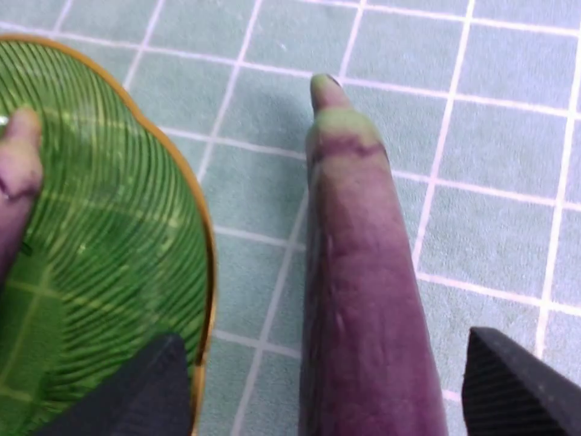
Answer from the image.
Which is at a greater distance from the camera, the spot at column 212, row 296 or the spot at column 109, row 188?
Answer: the spot at column 109, row 188
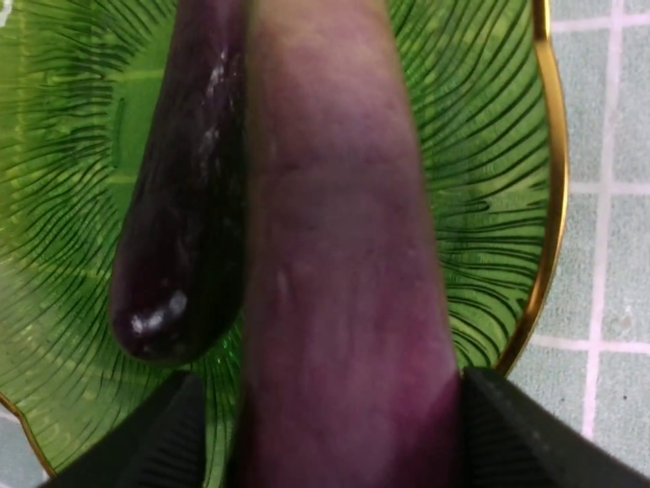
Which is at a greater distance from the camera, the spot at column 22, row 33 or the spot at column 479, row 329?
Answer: the spot at column 22, row 33
